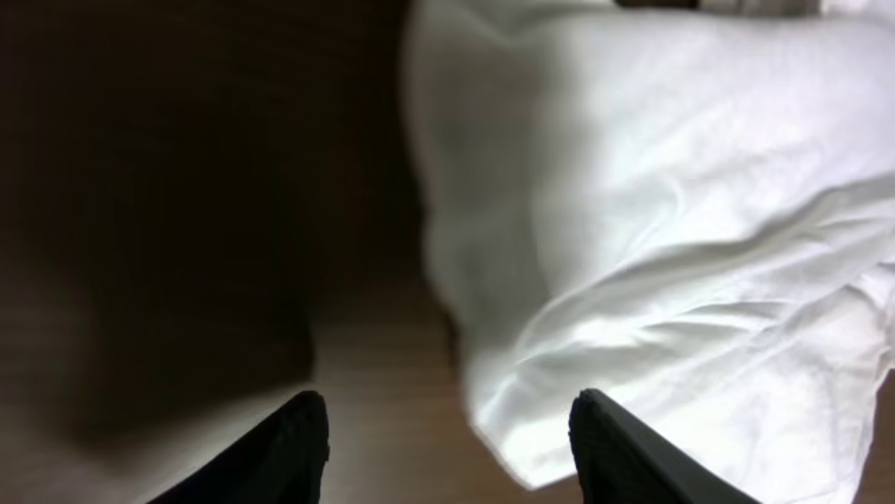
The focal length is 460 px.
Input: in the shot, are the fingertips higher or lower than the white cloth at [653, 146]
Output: Lower.
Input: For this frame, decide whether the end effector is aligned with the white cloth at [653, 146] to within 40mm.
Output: No.
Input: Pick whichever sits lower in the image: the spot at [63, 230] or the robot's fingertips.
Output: The robot's fingertips.
